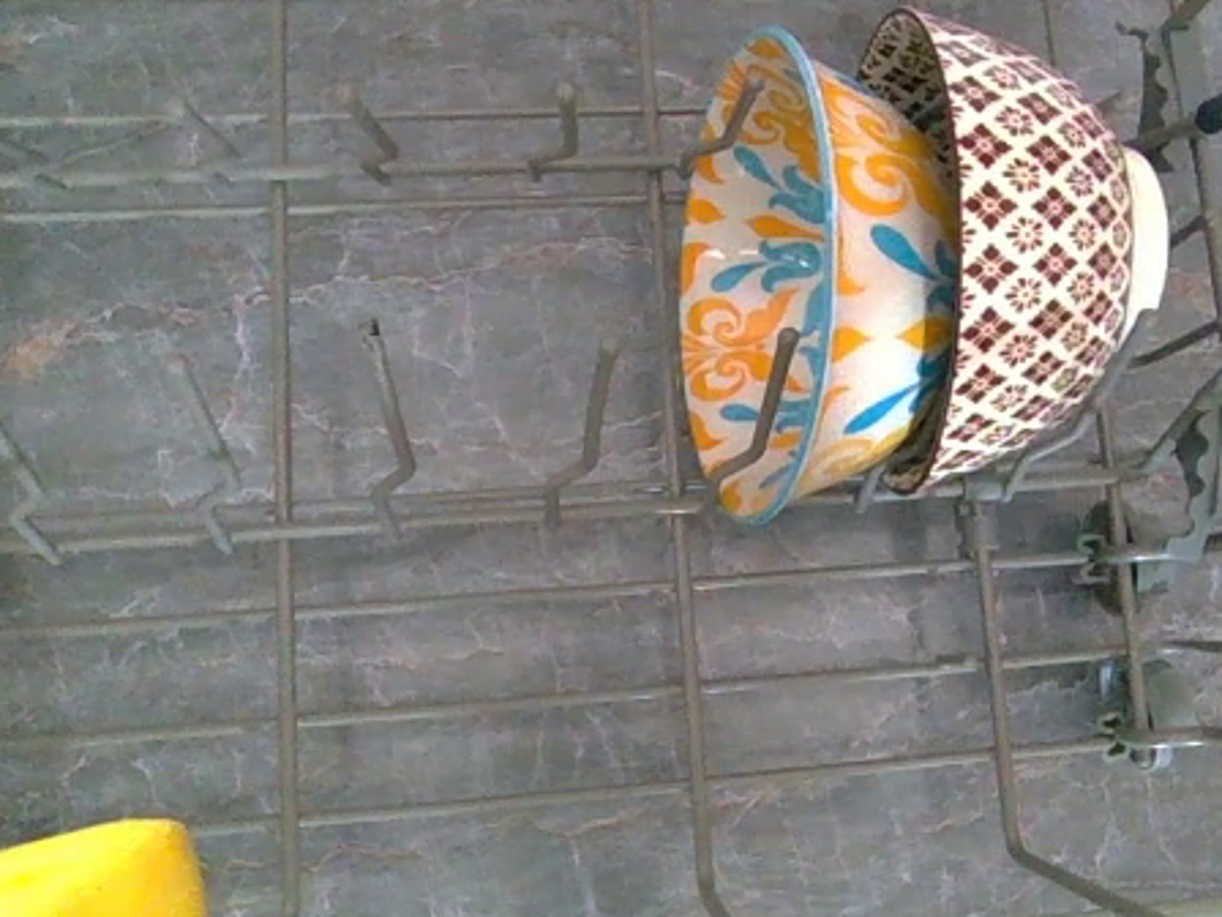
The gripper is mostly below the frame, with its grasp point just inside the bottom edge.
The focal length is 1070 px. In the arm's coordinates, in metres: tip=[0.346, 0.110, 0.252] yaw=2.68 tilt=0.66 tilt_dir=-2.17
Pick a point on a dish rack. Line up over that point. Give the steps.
Dish rack: pixel (276, 511)
Spot straight below the gripper: (648, 742)
Error right in the image ~ -0.112 m
Error up in the image ~ 0.068 m
Image right, in the arm's axes = (cos(yaw), sin(yaw)) = (cos(2.68), sin(2.68)) = (-0.895, 0.445)
Image up, in the arm's axes = (-sin(yaw), cos(yaw)) = (-0.445, -0.895)
Move = error right * image right + error up * image up = -0.112 * (-0.895, 0.445) + 0.068 * (-0.445, -0.895) = (0.070, -0.111) m
Goal = tip + move = (0.346, 0.110) + (0.070, -0.111) = (0.416, -0.001) m
Distance to move = sqrt(0.070**2 + (-0.111)**2) = 0.131 m
Lined up before the move (within 0.02 m)? 0.131 >= 0.02, so no
